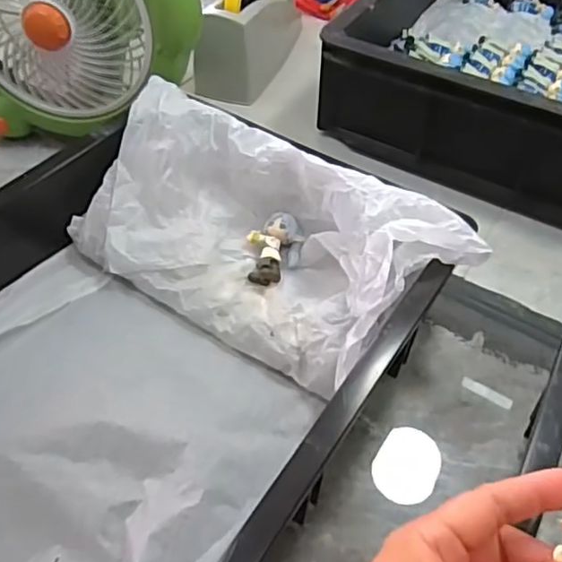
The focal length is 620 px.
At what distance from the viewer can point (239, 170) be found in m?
0.487

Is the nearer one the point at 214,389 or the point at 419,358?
the point at 214,389

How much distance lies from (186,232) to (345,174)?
0.134 metres

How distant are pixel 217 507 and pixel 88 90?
0.448 metres

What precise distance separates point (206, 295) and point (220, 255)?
4.2cm

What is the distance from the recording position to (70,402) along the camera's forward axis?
40.3cm

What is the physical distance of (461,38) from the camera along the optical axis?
0.724 m

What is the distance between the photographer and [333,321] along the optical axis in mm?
441

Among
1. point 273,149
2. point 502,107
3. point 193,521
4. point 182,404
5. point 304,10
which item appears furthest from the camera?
point 304,10

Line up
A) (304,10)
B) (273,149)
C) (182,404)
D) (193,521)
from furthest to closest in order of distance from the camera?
(304,10) → (273,149) → (182,404) → (193,521)

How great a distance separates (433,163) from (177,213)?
0.873 ft

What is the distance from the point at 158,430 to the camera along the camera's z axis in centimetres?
39.1

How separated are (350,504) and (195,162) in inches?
10.81

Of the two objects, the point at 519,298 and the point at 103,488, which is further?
the point at 519,298

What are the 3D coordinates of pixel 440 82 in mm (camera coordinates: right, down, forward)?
(142, -176, 535)

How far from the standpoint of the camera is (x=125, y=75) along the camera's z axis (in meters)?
0.667

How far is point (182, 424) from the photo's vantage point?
39.5 centimetres

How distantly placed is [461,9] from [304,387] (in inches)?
23.65

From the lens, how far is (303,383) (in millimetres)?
443

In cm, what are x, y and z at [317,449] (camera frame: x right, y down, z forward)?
(1.9, 8.8, 33.1)

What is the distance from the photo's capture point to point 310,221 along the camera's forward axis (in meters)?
0.503

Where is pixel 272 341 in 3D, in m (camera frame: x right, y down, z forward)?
(-0.006, 0.043, 0.451)

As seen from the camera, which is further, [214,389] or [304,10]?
[304,10]
